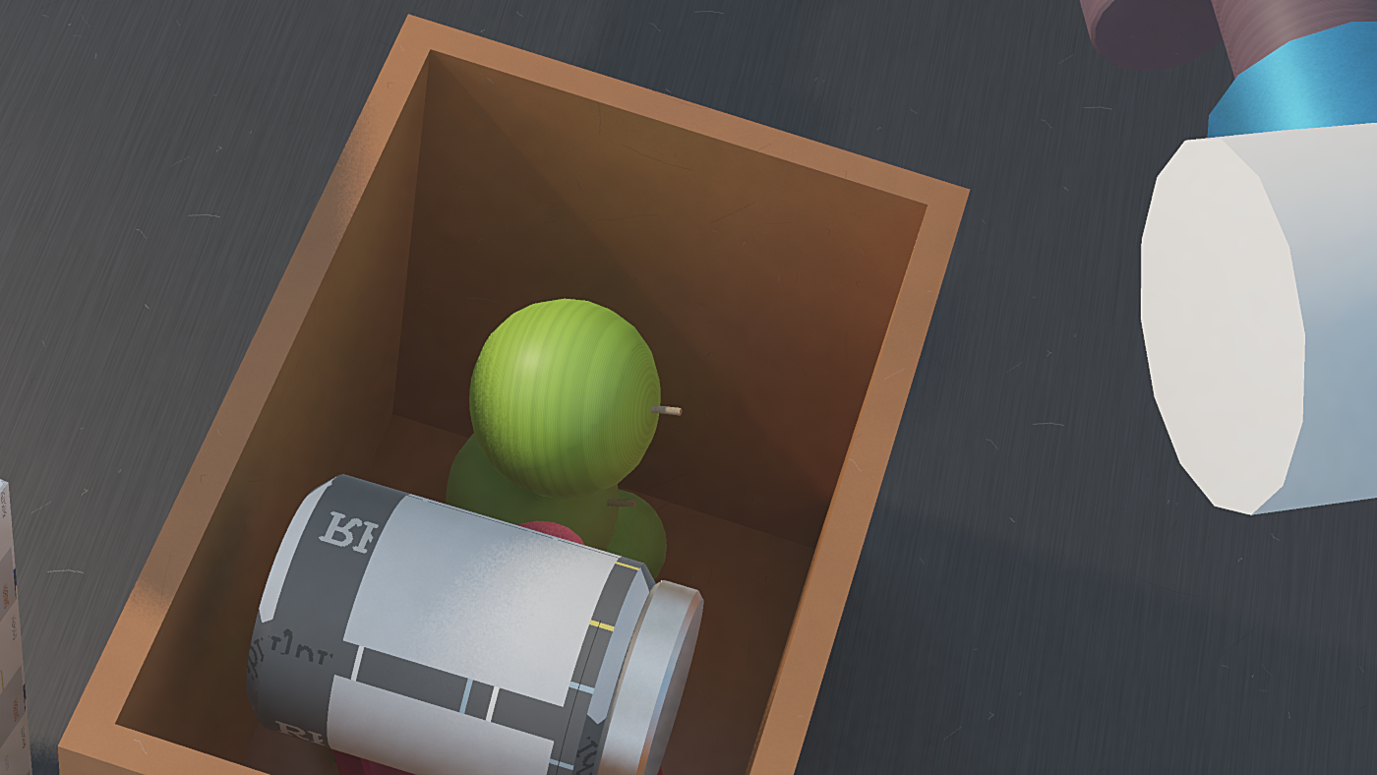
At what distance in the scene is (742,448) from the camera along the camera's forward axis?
1136 mm

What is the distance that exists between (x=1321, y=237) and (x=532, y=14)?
607 millimetres

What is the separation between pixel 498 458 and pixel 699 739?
7.02 inches

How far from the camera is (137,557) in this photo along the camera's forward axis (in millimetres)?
1133

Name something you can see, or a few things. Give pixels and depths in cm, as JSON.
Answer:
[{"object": "jar", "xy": [465, 641], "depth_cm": 86.9}]

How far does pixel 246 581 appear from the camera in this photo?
0.98 meters

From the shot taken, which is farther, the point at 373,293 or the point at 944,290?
the point at 944,290

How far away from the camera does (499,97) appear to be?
1.02m

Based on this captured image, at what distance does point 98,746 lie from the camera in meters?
0.84

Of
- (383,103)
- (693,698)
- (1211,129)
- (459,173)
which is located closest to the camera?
(1211,129)

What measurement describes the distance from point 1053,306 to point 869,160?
0.28 m

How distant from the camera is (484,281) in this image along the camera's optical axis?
110.0 cm

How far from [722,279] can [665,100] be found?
0.263 ft

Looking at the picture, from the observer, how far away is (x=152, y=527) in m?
1.14

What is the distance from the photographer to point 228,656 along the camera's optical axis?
99.2 cm

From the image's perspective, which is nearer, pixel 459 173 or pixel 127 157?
pixel 459 173

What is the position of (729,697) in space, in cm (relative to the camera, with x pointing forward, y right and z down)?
(113.0, 1.5, 11.8)

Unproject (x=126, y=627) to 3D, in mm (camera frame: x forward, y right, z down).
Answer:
(864, -163, 70)
